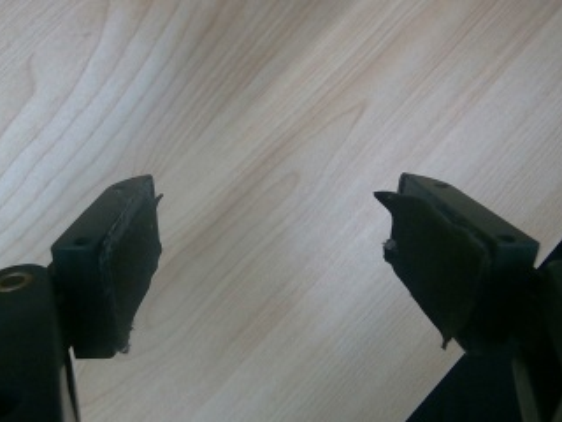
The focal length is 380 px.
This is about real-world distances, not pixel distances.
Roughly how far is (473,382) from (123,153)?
21.1 cm

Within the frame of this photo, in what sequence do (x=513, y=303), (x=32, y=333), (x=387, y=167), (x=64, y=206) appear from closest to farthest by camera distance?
1. (x=32, y=333)
2. (x=513, y=303)
3. (x=64, y=206)
4. (x=387, y=167)

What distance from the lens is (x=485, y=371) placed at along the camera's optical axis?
20.4 centimetres

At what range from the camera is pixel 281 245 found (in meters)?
0.190

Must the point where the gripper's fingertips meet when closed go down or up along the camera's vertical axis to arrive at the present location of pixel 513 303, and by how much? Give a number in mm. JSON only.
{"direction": "down", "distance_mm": 23}

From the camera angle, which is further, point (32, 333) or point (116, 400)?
point (116, 400)

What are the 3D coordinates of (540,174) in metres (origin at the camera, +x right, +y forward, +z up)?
(0.135, 0.209, 0.019)

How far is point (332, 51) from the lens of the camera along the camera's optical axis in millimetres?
194

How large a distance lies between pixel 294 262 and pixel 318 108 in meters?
0.078

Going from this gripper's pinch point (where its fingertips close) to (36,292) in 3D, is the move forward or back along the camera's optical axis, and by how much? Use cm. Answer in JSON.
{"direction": "back", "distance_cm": 4.3}

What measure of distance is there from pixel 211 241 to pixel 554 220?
0.586 feet

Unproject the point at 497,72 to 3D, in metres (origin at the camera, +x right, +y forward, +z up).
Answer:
(0.112, 0.207, 0.072)

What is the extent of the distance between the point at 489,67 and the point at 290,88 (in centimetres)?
10.5

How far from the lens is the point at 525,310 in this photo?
0.076m

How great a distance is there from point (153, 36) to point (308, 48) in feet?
0.251

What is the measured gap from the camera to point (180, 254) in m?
0.183

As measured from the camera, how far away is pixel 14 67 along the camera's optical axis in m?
0.172

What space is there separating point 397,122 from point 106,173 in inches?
5.80

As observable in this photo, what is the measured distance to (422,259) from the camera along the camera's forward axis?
0.095 m

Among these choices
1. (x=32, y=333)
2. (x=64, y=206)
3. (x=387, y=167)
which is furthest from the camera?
(x=387, y=167)

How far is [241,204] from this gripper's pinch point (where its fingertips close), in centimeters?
8.1

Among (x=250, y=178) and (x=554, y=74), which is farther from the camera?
(x=554, y=74)

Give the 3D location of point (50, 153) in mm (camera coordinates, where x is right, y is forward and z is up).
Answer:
(-111, 174, 27)

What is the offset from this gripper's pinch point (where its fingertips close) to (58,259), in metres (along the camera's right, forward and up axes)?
(-0.038, -0.039, -0.014)

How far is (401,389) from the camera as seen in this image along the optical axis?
19.8cm

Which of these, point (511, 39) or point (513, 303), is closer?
point (513, 303)

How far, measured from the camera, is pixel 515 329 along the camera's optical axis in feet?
0.254
